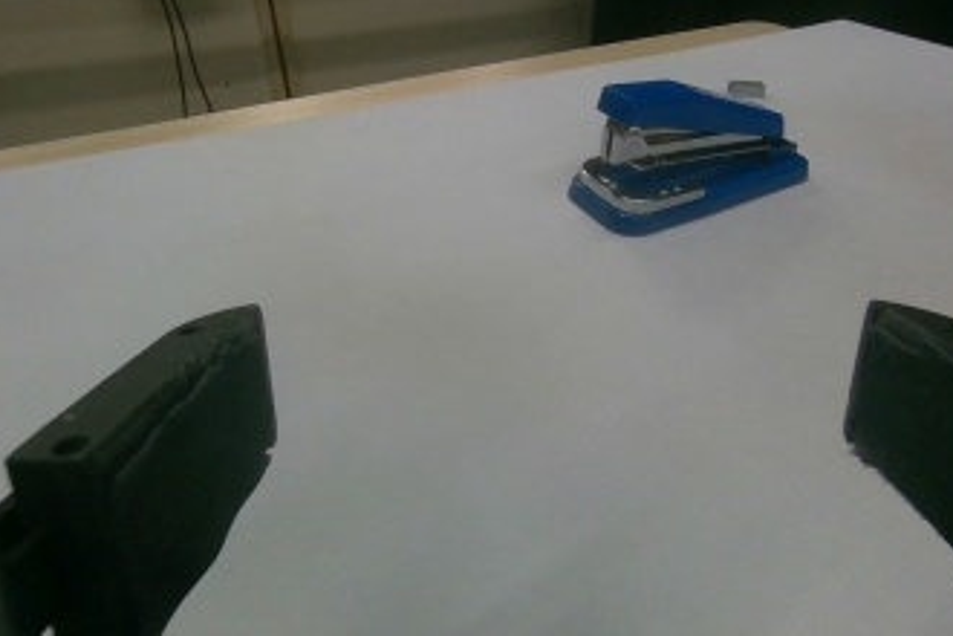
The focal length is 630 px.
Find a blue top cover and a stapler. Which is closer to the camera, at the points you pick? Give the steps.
Blue top cover: pixel (648, 105), depth ~ 28.4 cm
Stapler: pixel (697, 154), depth ~ 31.7 cm
Compare the depths: 28.4 < 31.7
Closer: blue top cover
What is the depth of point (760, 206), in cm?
32.5
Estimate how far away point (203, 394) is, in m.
0.072
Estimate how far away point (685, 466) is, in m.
0.196
